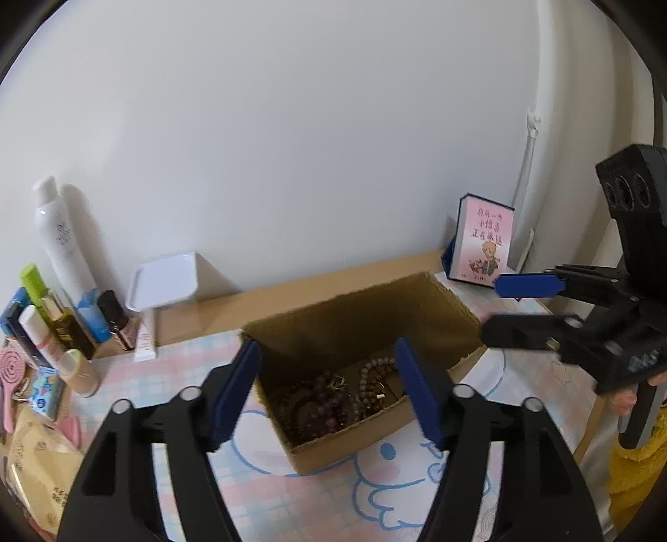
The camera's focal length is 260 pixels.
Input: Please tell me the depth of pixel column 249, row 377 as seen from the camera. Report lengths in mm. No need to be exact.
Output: ~97 mm.
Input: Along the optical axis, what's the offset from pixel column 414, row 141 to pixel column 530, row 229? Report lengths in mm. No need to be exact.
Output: ~166 mm.
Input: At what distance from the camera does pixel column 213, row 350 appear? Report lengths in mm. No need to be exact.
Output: ~280 mm.
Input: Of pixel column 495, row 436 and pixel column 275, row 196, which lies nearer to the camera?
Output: Pixel column 495, row 436.
